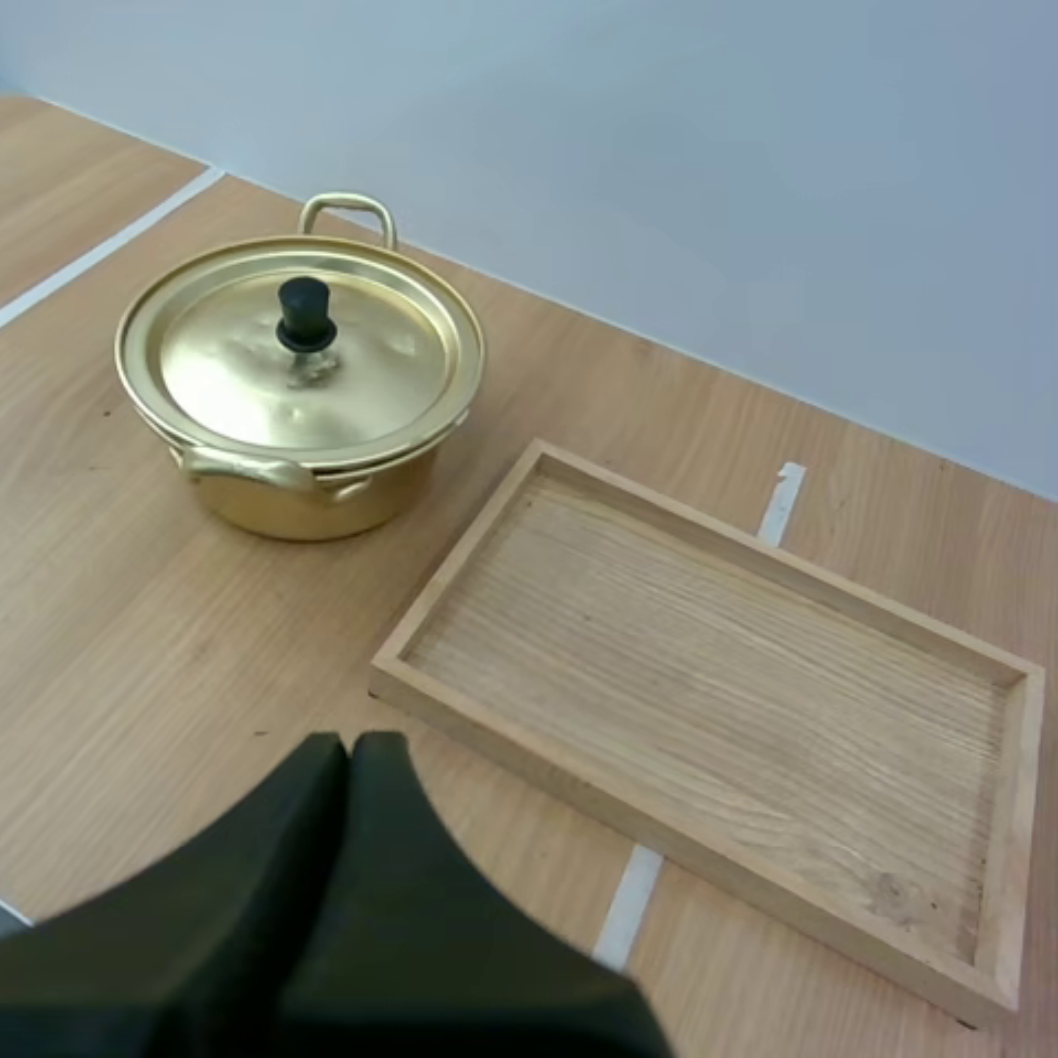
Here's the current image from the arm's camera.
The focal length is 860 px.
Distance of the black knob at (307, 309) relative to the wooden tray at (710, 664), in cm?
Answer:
About 24.0 cm
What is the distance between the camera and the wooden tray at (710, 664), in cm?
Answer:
About 38.5 cm
